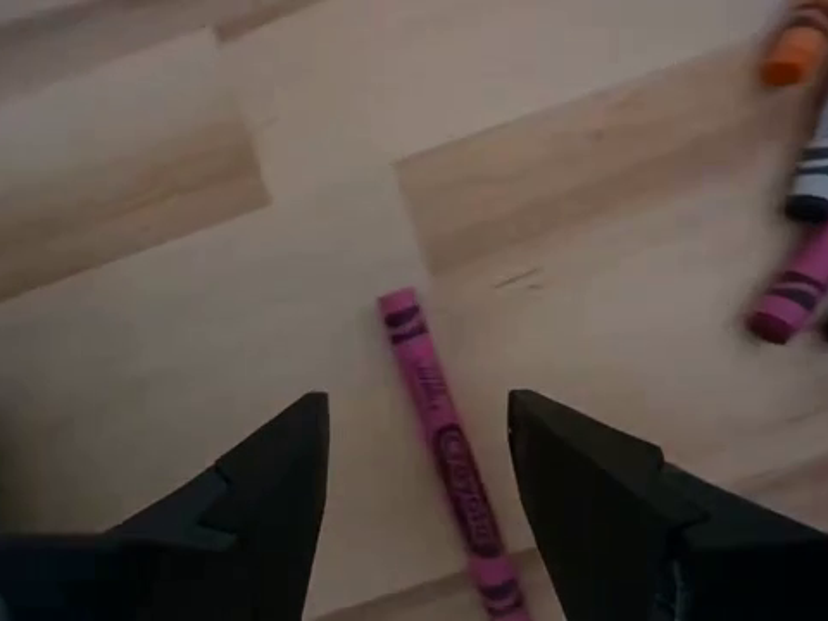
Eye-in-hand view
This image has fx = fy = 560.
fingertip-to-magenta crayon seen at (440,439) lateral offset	0.2 in right
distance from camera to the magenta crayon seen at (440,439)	4.9 in
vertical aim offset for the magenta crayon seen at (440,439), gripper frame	0.5 in down
